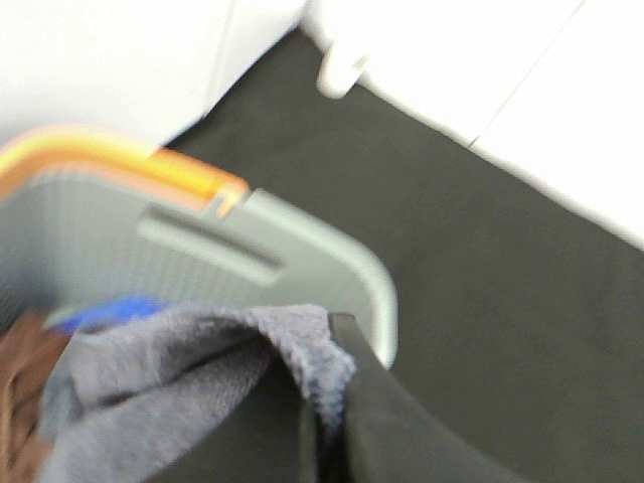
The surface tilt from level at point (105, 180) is 79 degrees.
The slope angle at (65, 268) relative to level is 84 degrees.
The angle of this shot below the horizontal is 46 degrees.
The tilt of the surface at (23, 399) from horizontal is 35 degrees.
